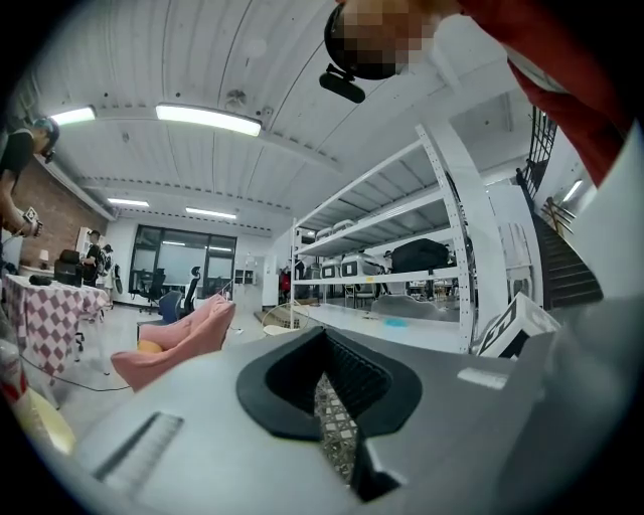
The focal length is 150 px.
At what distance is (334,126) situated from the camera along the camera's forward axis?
61.45 inches

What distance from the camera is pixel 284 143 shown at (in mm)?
1706

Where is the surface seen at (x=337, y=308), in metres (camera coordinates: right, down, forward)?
(0.234, 0.717, 1.920)

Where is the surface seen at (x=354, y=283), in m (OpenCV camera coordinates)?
(0.268, 0.225, 1.137)

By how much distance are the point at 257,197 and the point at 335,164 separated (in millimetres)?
1936

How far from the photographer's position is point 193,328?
85.4 centimetres

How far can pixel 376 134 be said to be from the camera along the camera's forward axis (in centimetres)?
162.6

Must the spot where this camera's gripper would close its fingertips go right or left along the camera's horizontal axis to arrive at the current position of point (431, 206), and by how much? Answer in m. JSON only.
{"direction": "right", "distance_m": 0.674}

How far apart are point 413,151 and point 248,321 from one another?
4225mm

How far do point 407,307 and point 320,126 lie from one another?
2300 mm

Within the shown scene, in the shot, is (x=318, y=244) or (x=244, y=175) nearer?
(x=318, y=244)

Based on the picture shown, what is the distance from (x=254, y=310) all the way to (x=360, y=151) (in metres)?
4.731

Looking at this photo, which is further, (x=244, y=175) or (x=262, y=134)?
(x=244, y=175)

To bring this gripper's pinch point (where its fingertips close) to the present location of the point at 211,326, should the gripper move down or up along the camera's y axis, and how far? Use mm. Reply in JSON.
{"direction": "down", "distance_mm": 305}

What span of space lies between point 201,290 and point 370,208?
471.6 centimetres

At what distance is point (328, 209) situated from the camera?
5.649 feet

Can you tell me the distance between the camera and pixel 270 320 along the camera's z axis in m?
3.309

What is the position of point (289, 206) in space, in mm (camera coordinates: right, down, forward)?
(-757, -1178, 3629)

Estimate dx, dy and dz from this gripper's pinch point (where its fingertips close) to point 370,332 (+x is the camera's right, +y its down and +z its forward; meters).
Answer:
(0.359, 0.513, 0.879)

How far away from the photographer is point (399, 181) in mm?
1174

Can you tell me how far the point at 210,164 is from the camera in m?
1.995

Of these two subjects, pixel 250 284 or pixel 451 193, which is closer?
pixel 451 193

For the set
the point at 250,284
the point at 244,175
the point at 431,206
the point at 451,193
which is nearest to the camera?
the point at 451,193

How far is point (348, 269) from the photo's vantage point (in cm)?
145.0

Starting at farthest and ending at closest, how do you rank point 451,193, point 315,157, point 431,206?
point 315,157 > point 431,206 > point 451,193

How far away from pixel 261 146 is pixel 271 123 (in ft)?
1.414

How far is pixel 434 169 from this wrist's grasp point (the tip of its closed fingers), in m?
1.027
